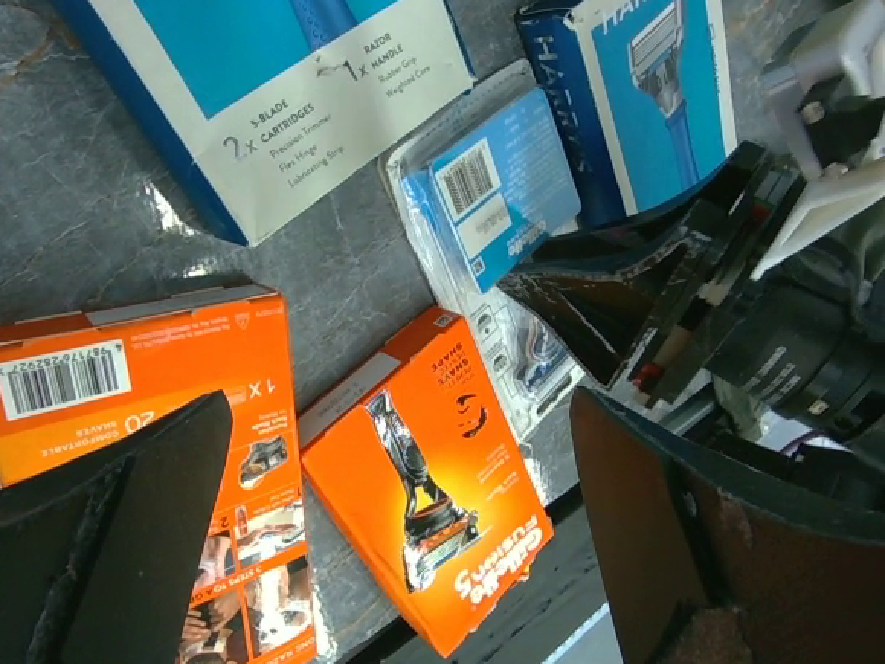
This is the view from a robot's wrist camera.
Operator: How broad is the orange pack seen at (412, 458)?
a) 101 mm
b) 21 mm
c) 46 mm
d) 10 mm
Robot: a) 101 mm
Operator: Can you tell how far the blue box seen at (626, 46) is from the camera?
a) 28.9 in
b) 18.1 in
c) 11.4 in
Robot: c) 11.4 in
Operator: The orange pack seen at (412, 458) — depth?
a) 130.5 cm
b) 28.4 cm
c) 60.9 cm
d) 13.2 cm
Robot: b) 28.4 cm
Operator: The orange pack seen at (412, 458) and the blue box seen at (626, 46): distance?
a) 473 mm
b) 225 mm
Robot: b) 225 mm
